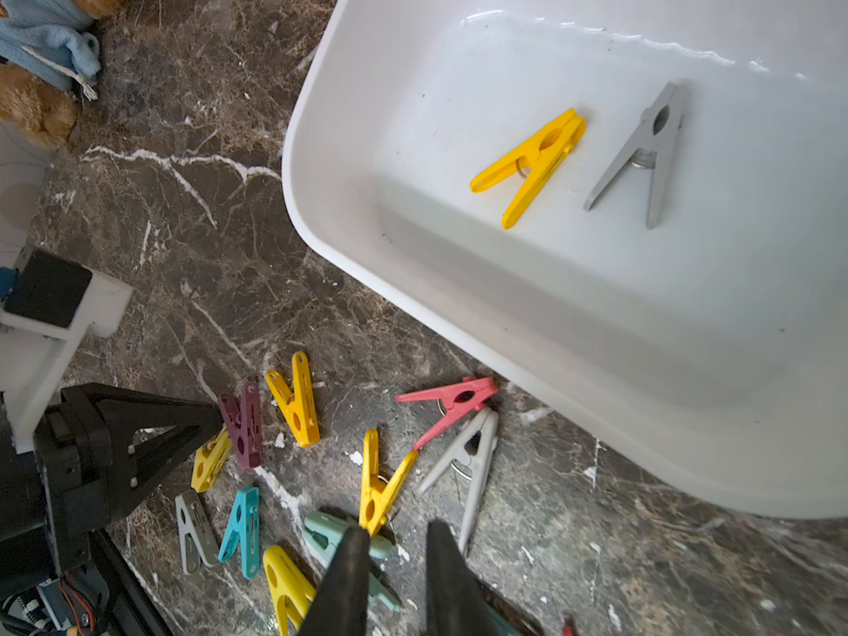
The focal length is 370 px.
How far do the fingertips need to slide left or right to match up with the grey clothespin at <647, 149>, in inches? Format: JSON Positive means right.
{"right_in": 4.2}

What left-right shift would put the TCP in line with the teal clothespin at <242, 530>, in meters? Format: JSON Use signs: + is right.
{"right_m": -0.106}

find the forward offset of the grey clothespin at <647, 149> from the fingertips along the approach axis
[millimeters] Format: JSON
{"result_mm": 115}

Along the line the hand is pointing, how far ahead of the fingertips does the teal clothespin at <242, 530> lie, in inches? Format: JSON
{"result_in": 4.3}

